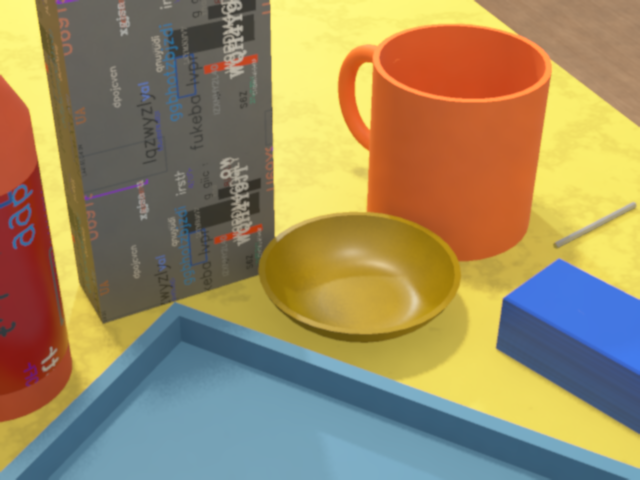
Prompt: Tell me the distance from the viewpoint to the bowl seen at (x=359, y=276).
Response: 52.5 centimetres

Prompt: Let me know the depth of the spot at pixel (x=589, y=265).
Response: 54.1 centimetres

Prompt: I'm trying to figure out if the spot at pixel (x=195, y=280) or the spot at pixel (x=15, y=428) is closer to the camera. Which?
Response: the spot at pixel (x=15, y=428)

Prompt: Could you work out the distance between the bowl seen at (x=359, y=276) and the mug seen at (x=452, y=142)?
Response: 8.1 centimetres

